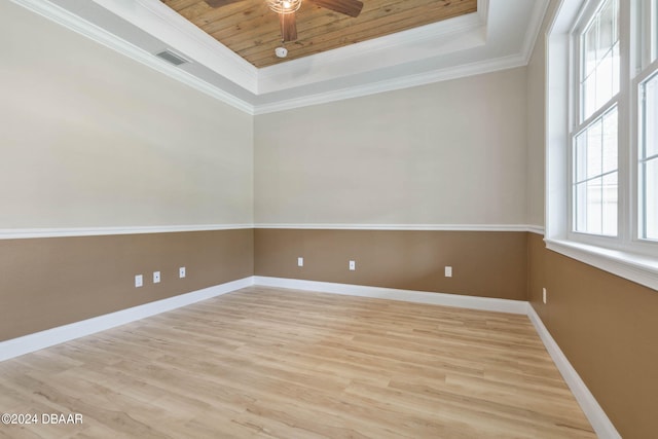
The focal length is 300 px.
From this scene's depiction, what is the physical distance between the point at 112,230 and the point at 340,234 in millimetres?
2459

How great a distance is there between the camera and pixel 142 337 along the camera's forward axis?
2.49 metres

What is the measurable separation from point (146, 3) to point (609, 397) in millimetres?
4051

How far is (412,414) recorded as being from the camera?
151 cm

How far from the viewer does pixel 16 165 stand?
2.15 meters

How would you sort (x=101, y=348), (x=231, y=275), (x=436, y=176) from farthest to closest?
(x=231, y=275) → (x=436, y=176) → (x=101, y=348)

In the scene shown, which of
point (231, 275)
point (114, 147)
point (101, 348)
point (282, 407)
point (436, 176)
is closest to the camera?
point (282, 407)

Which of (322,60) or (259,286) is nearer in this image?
(322,60)

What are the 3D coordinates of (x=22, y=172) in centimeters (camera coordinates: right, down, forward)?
(-226, -35, 218)

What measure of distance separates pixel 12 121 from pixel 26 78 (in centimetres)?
35

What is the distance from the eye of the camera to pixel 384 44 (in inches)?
126

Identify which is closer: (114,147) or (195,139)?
(114,147)

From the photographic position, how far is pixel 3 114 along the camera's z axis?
209cm

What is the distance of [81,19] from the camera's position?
245 cm

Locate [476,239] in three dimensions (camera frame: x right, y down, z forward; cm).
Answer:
(162, 21, 324)

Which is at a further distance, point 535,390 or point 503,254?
point 503,254

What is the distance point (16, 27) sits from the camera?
2152 millimetres

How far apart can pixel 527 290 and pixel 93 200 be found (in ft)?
13.8

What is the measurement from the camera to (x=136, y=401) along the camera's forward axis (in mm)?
1625

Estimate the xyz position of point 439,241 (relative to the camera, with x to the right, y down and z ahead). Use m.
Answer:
(1.27, 0.25, 3.39)

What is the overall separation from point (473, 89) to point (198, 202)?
341 centimetres

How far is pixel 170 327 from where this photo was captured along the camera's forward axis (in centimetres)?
273

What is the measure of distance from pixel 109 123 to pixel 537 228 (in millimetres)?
3932
